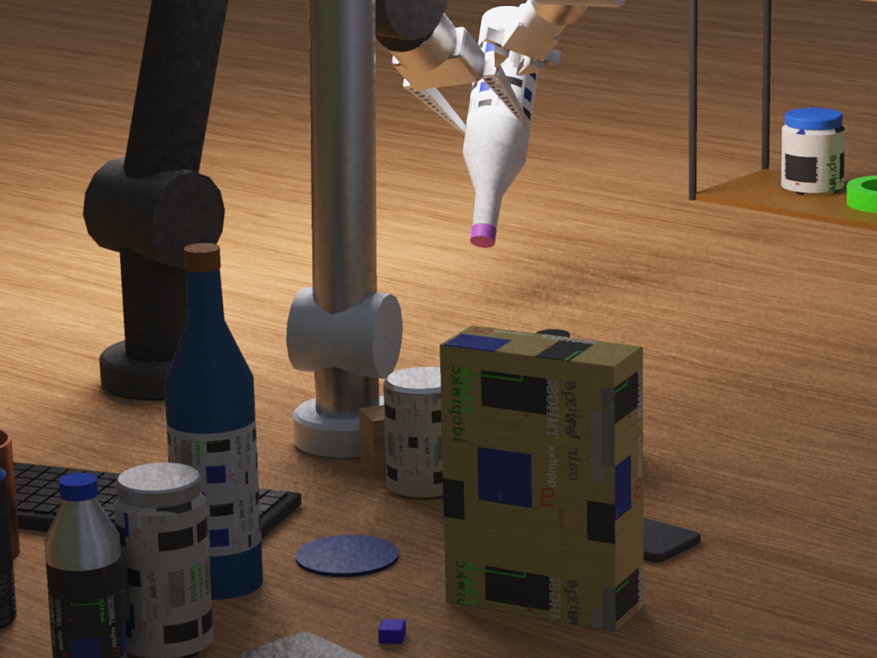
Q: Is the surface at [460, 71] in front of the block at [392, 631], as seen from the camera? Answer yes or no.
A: No.
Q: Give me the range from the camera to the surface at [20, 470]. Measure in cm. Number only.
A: 256
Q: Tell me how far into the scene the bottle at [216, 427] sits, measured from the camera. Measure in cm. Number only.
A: 224
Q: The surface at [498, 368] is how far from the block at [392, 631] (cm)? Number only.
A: 23
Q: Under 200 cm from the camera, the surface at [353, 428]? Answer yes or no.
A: No.
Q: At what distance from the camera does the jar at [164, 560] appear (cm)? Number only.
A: 213
